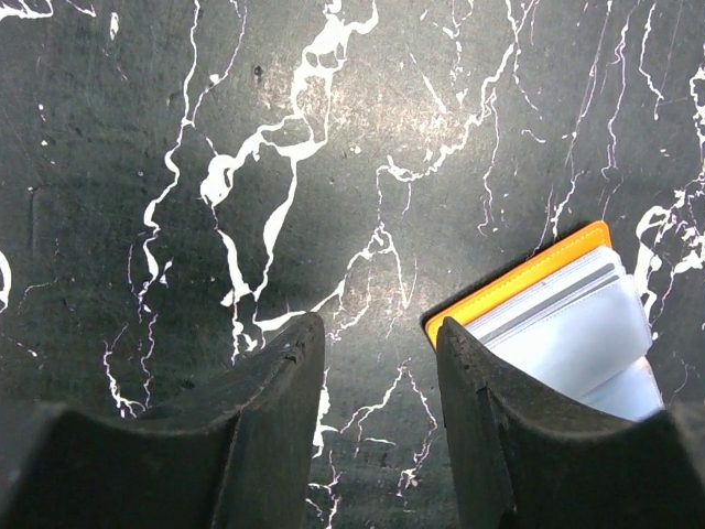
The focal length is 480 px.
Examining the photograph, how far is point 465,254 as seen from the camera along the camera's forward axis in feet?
0.730

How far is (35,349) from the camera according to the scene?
0.638ft

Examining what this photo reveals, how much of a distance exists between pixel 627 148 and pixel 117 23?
229 mm

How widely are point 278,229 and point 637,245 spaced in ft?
0.611

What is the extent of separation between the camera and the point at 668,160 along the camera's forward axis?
0.234m

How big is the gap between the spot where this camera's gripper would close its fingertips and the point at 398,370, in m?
0.087

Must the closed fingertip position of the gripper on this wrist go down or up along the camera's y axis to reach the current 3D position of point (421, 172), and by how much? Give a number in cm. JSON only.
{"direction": "up", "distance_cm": 6.0}

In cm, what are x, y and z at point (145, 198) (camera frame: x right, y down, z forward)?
(-8.0, -2.5, 19.0)

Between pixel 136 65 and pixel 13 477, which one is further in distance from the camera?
pixel 136 65

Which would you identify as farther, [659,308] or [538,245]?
[659,308]

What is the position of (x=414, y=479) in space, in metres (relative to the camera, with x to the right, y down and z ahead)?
(0.033, 0.112, 0.245)

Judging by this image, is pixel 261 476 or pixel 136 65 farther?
pixel 136 65

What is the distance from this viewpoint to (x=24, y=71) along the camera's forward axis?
174 millimetres

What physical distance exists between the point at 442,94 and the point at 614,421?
6.61 inches

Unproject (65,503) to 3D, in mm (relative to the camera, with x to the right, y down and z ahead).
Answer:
(-21, 18, 37)

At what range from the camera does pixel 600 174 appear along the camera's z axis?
0.228 metres

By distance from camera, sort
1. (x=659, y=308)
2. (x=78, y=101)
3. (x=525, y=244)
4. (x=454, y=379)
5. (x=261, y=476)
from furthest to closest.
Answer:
(x=659, y=308) → (x=525, y=244) → (x=78, y=101) → (x=454, y=379) → (x=261, y=476)

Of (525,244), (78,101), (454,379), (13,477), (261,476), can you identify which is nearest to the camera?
(13,477)

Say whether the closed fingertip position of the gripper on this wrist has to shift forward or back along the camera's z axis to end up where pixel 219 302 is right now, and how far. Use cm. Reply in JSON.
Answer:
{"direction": "forward", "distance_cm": 5.6}

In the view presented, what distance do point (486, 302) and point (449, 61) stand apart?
109 mm

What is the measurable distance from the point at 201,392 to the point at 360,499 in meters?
0.183

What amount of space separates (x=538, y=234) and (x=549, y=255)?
12 mm

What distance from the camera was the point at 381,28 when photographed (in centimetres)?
19.3

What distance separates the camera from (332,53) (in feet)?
0.629

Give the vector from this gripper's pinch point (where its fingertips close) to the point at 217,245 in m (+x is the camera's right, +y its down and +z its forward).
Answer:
(-0.063, -0.027, 0.051)

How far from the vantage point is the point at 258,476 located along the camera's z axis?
0.247 feet

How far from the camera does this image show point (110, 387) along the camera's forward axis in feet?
0.668
